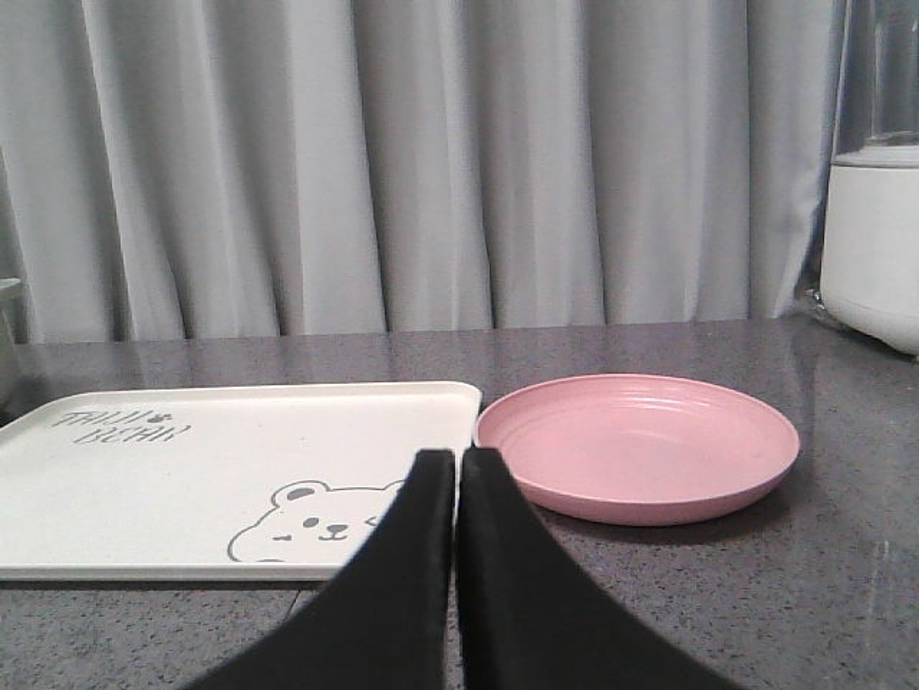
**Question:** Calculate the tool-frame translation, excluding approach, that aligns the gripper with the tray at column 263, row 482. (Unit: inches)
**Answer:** The gripper should go 5 in left and 8 in down.

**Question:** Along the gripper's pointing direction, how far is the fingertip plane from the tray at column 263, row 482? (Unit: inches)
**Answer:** Estimated 12 in.

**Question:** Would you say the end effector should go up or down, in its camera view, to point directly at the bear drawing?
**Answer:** I'd say down.

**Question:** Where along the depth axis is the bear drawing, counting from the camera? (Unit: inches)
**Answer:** That's 16 in.

